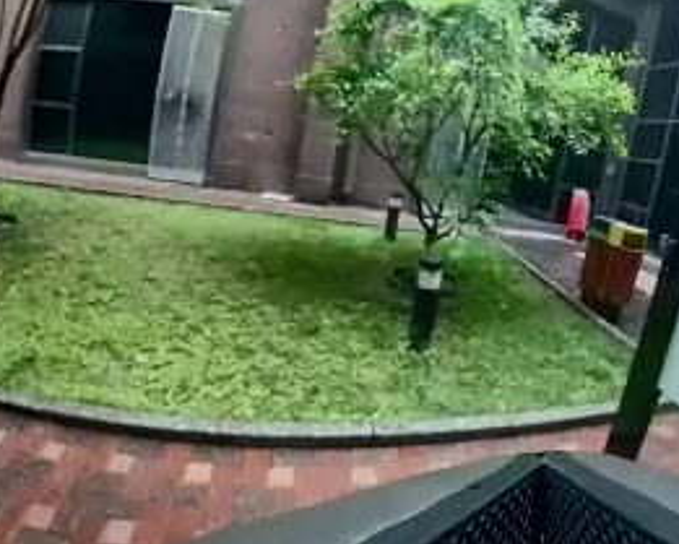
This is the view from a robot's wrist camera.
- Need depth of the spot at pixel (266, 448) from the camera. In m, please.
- Around 1.543 m.
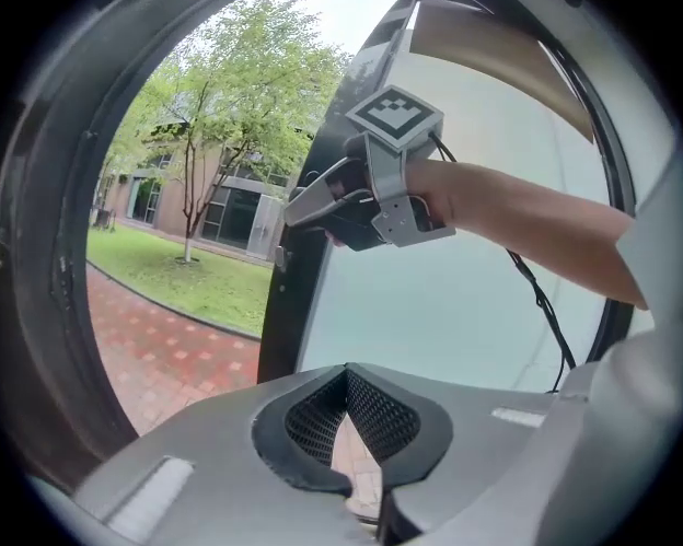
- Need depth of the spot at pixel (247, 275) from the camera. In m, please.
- Around 3.595 m.
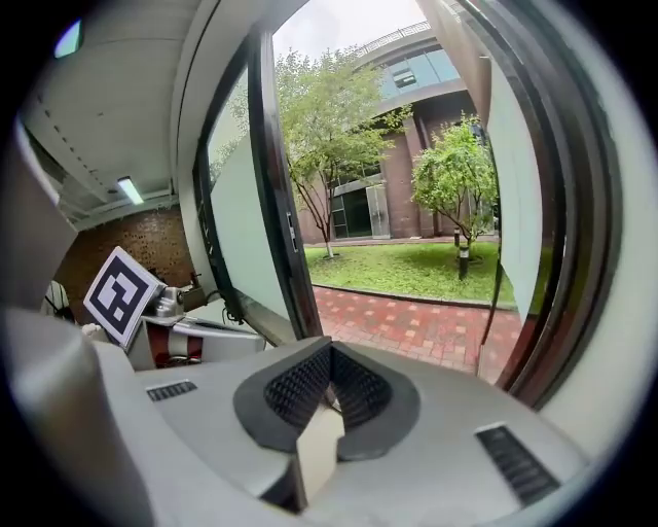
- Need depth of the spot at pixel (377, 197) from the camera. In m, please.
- Around 6.721 m.
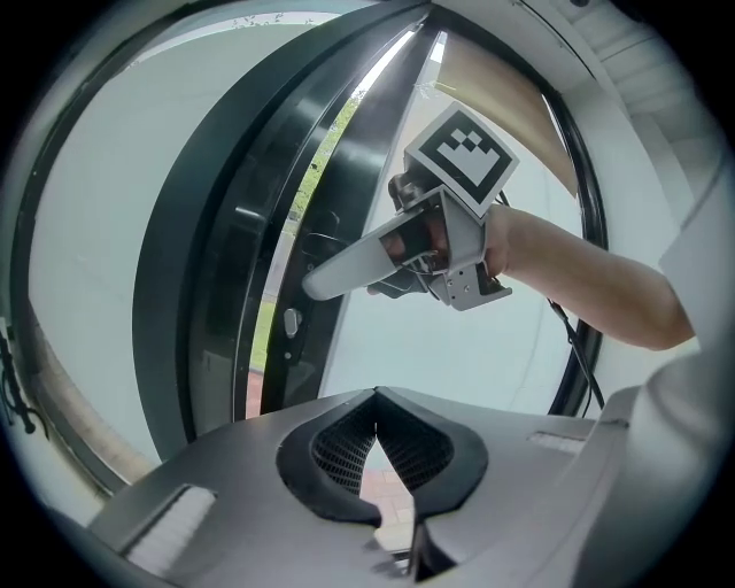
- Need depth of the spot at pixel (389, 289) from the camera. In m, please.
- Around 0.164 m.
